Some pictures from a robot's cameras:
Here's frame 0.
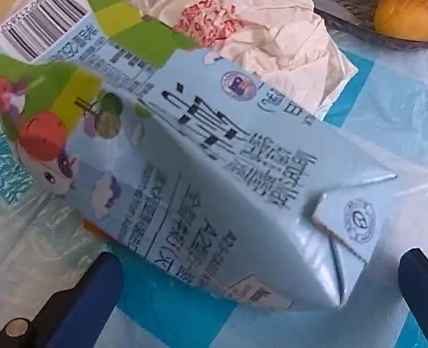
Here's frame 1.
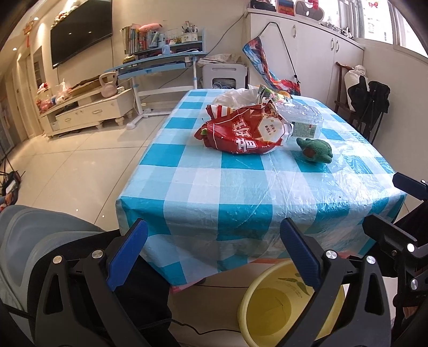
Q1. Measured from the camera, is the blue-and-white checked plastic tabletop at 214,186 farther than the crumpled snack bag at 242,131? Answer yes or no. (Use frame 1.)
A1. No

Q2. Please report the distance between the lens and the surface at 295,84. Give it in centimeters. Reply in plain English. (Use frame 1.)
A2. Around 109.8 cm.

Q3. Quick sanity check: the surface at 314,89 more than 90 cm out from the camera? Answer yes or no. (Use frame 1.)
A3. Yes

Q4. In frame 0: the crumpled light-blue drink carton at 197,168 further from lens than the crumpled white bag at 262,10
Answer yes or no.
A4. No

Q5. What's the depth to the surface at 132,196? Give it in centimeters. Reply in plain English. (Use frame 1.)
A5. Roughly 16.7 cm.

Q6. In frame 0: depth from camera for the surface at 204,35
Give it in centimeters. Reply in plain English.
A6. Depth: 11.9 cm.

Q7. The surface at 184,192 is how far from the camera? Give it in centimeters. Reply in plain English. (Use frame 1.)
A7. About 17.2 cm.

